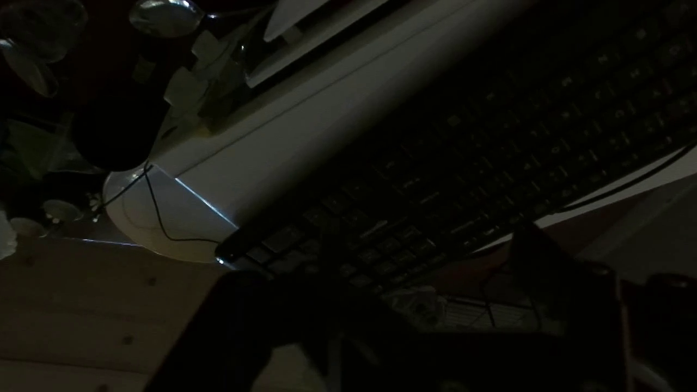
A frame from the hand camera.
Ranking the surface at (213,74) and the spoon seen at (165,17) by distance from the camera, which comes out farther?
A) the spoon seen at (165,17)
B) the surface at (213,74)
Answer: A
